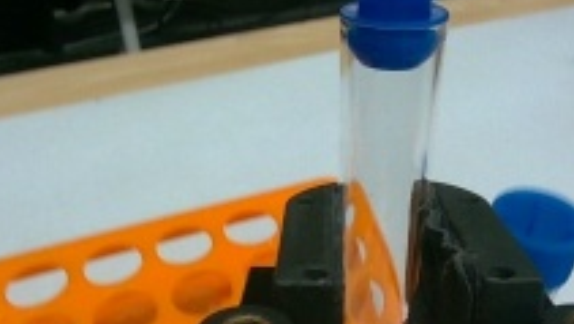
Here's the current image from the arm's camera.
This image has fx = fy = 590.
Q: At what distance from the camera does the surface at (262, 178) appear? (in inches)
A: About 11.8 in.
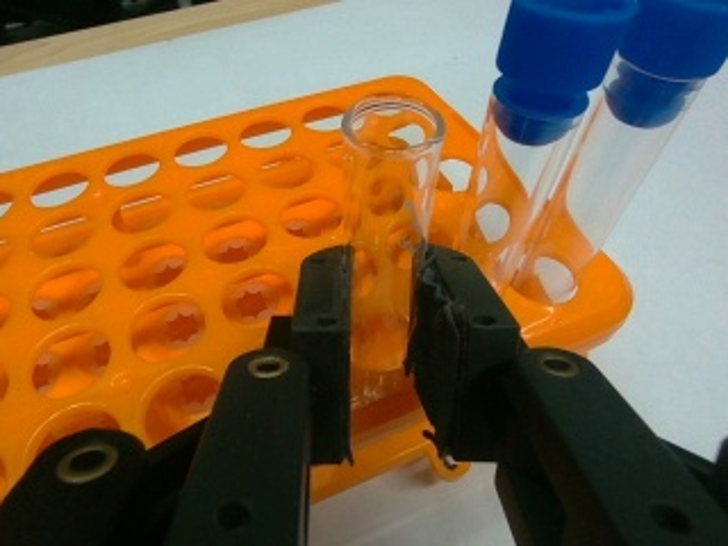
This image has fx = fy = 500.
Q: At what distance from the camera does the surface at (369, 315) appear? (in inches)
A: About 3.4 in.
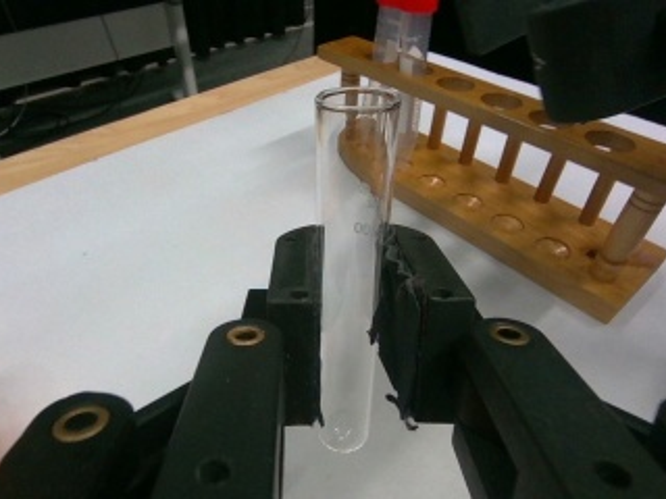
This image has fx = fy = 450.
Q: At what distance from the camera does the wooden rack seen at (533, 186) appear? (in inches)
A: About 12.5 in.
